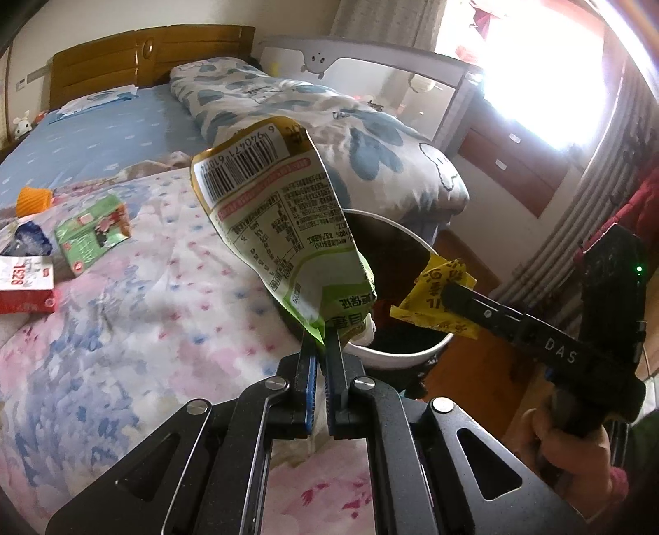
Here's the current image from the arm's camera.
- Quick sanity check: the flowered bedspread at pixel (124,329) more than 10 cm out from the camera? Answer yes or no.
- Yes.
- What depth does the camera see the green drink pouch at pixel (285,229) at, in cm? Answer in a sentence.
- The green drink pouch at pixel (285,229) appears at a camera distance of 9.4 cm.
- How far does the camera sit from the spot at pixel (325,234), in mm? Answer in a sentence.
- From the viewpoint of this photo, the spot at pixel (325,234) is 95 mm away.
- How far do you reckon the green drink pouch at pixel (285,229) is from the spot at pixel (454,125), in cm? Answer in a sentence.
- In the real scene, the green drink pouch at pixel (285,229) and the spot at pixel (454,125) are separated by 83.5 cm, point to point.
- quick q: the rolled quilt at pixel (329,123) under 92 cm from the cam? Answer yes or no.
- Yes.
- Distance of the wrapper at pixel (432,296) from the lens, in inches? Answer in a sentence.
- The depth of the wrapper at pixel (432,296) is 6.3 in.
